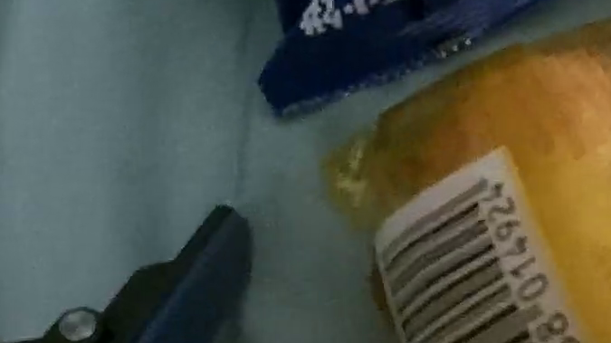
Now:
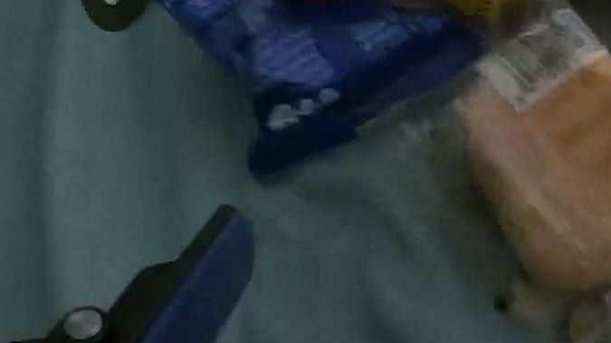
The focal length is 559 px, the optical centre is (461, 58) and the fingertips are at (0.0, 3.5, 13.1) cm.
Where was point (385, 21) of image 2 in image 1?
out of view
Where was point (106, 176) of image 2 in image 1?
[72, 79]
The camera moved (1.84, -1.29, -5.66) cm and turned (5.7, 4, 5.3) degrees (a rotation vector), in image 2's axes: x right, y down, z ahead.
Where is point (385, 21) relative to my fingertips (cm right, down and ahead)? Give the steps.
Match in image 1: out of view, so can't triangulate
Depth ≈ 16.7 cm
Right of the camera = (x − centre x) × depth / focal length = (385 − 461) × 16.7 / 559 = -2.3 cm
Down from the camera = (y − centre y) × depth / focal length = (21 − 58) × 16.7 / 559 = -1.1 cm
From the fingertips = (right, down, depth) − fingertips = (-2.3, -1.1, 16.7) − (0.0, 3.5, 13.1) = (-2.3, -4.6, 3.6) cm
If I closed now, would that point be between the fingertips? no
